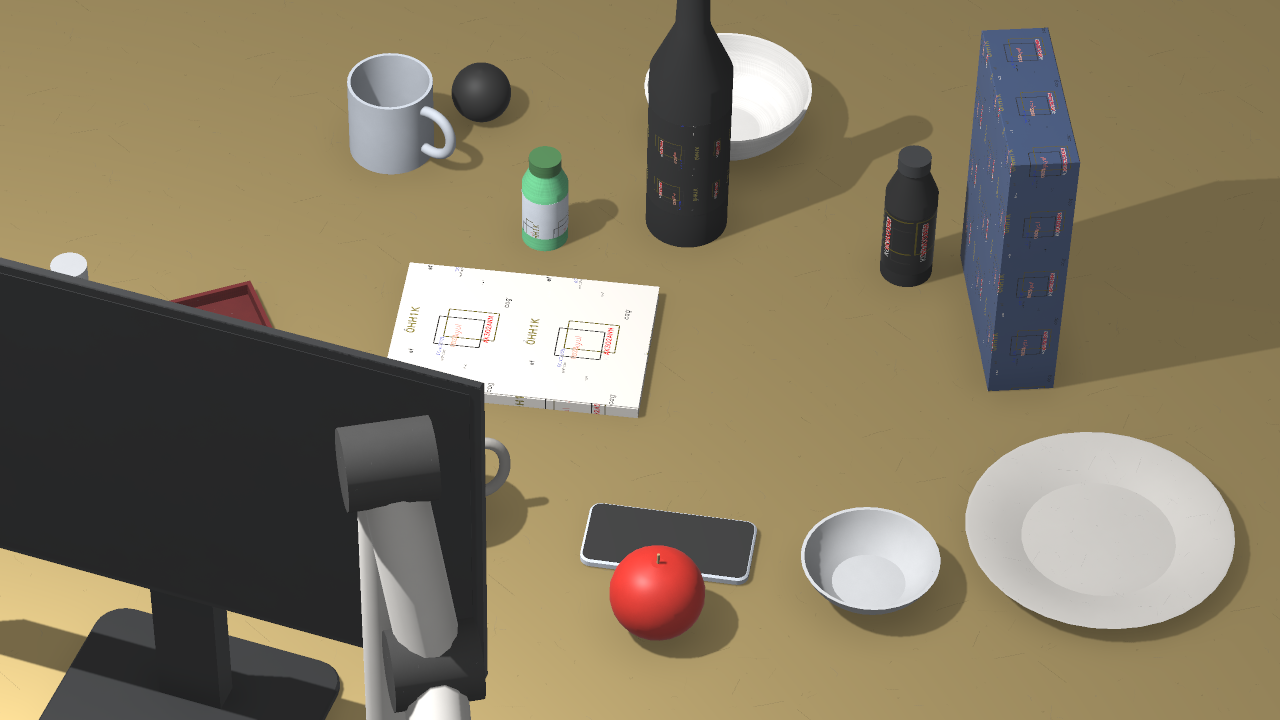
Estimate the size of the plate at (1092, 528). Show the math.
True size ≈ 23.2 cm
Endpoints: (967, 508), (1233, 552)
Apparent size = √((1233 - 967)² + (552 - 508)²) = 270 px
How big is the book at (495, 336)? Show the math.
True size ≈ 23.1 cm
Endpoints: (394, 327), (648, 352)
Apparent size = √((648 - 394)² + (352 - 327)²) = 255 px
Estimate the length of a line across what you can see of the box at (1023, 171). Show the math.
True size ≈ 32.7 cm
Endpoints: (1002, 390), (1037, 28)
Apparent size = √((1037 - 1002)² + (390 - 28)²) = 364 px
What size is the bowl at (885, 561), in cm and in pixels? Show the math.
True size ≈ 11.8 cm
Endpoints: (801, 561), (939, 561)
Apparent size = 939 - 801 = 138 px
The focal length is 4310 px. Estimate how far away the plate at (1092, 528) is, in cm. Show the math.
Depth = focal length × true size / apparent size = 4310 × 23.2 / 270 = 370.3 cm
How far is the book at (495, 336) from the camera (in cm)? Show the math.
Depth = focal length × true size / apparent size = 4310 × 23.1 / 255 = 390.4 cm
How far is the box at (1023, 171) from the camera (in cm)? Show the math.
Depth = focal length × true size / apparent size = 4310 × 32.7 / 364 = 387.2 cm
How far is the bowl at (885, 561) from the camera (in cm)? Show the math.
Depth = focal length × true size / apparent size = 4310 × 11.8 / 138 = 368.5 cm
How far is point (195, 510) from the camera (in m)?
3.39
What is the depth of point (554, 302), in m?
3.92
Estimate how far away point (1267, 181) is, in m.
4.07
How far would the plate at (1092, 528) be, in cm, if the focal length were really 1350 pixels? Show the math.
Depth = focal length × true size / apparent size = 1350 × 23.2 / 270 = 116.0 cm
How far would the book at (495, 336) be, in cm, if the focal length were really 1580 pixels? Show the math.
Depth = focal length × true size / apparent size = 1580 × 23.1 / 255 = 143.1 cm
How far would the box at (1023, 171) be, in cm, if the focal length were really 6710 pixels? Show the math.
Depth = focal length × true size / apparent size = 6710 × 32.7 / 364 = 602.8 cm
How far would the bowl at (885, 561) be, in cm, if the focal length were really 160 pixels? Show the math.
Depth = focal length × true size / apparent size = 160 × 11.8 / 138 = 13.7 cm
